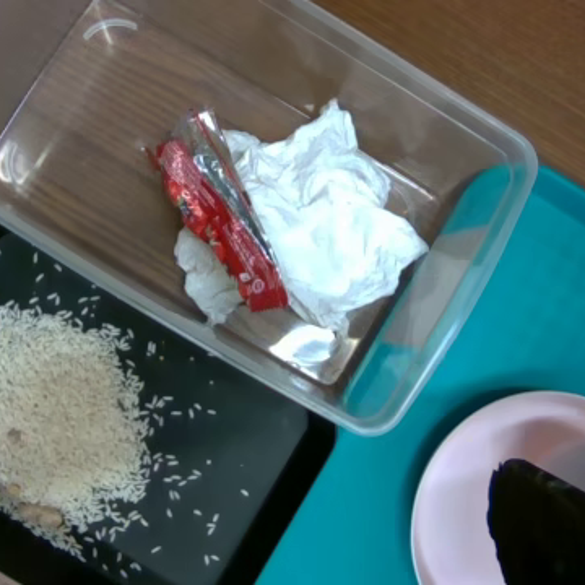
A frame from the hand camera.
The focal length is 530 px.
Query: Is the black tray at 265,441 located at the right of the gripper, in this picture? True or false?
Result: True.
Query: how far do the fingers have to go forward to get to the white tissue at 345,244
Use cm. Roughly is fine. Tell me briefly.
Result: Still 26 centimeters.
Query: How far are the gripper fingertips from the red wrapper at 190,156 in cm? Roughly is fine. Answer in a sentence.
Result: It's 26 centimeters.
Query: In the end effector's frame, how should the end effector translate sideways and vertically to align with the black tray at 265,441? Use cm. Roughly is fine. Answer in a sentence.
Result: To line the gripper up with the black tray at 265,441 in its own frame, it should move 2 centimeters right and 18 centimeters down.
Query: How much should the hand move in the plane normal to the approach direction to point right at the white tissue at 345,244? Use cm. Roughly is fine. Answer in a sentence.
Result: Move the gripper 7 centimeters right and 5 centimeters down.
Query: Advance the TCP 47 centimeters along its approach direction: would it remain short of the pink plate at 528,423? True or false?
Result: False.
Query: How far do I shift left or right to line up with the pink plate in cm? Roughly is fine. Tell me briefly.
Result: Just about 20 centimeters right.
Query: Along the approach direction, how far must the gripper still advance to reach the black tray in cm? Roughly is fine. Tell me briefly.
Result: 21 centimeters from the fingertips.
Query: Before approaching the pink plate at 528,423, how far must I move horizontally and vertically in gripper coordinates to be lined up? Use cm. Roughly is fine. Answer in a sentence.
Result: To line the gripper up with the pink plate at 528,423 in its own frame, it should move 20 centimeters right and 17 centimeters down.
